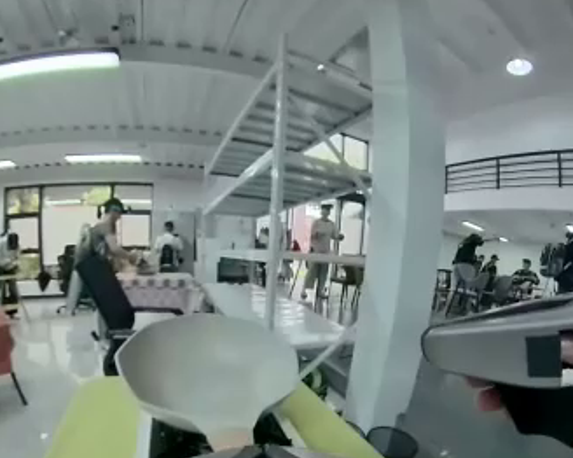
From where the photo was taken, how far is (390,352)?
978 millimetres

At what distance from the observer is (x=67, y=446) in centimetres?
28.1

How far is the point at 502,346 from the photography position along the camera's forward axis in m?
0.091

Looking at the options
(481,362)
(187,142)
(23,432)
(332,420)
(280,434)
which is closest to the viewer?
(481,362)

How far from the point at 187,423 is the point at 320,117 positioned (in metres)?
1.707

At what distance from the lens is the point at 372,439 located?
90.9 centimetres

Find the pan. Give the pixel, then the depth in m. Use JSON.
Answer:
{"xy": [205, 367], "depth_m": 0.451}

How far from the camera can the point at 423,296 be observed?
3.443 feet

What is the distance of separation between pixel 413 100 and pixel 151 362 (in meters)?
1.286

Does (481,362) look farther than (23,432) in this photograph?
No

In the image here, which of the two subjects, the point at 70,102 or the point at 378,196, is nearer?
the point at 378,196

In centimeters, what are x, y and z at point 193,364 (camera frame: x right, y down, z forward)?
(-18.4, 25.8, 44.5)

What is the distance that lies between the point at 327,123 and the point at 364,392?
1.556 m

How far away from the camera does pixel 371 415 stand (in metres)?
0.956

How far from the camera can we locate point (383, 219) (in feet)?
3.663

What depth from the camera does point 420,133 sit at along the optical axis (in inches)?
42.27

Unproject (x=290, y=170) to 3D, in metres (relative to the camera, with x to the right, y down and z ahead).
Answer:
(0.023, -0.299, 1.394)

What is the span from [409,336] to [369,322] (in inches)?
7.27
